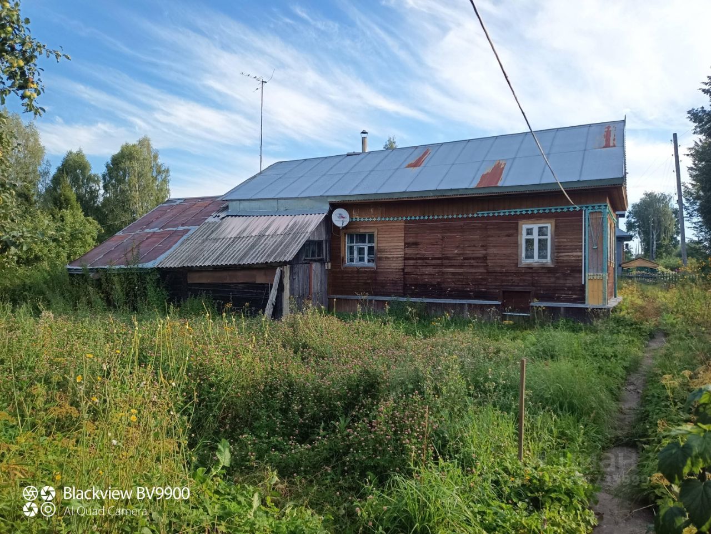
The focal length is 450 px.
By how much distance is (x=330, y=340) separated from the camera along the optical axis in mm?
7164

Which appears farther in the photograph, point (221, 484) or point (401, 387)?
point (401, 387)

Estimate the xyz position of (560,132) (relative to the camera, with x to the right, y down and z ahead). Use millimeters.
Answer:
(6108, -4020, 13438)

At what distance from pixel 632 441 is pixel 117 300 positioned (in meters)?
12.6

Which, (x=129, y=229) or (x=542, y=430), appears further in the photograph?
(x=129, y=229)

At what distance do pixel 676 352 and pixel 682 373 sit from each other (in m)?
2.32

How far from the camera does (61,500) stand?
2736 millimetres

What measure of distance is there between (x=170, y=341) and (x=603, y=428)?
5431mm

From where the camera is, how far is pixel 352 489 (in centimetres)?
415

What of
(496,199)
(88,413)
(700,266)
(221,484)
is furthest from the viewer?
(700,266)

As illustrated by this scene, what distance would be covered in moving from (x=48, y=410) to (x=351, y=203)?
405 inches

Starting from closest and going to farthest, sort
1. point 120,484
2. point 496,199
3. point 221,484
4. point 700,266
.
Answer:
point 120,484 → point 221,484 → point 496,199 → point 700,266

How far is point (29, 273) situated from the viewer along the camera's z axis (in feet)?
49.3

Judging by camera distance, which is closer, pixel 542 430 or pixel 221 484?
pixel 221 484

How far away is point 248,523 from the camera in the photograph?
3.15 m

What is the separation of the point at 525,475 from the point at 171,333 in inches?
186

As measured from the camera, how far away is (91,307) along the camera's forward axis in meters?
12.4

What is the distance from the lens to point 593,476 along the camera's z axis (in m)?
4.39

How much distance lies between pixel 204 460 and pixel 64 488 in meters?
1.72

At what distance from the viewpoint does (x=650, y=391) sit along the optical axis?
238 inches

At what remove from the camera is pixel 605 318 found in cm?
1056

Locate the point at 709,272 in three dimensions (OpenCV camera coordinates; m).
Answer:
(10.59, 0.17, 13.47)

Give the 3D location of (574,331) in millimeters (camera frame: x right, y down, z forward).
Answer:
(4949, 1453, 10195)
